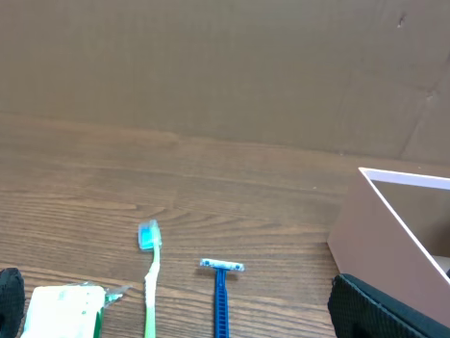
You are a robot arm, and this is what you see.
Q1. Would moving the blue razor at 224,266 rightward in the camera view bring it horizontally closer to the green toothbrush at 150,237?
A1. No

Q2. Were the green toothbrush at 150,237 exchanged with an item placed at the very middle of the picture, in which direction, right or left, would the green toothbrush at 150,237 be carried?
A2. Right

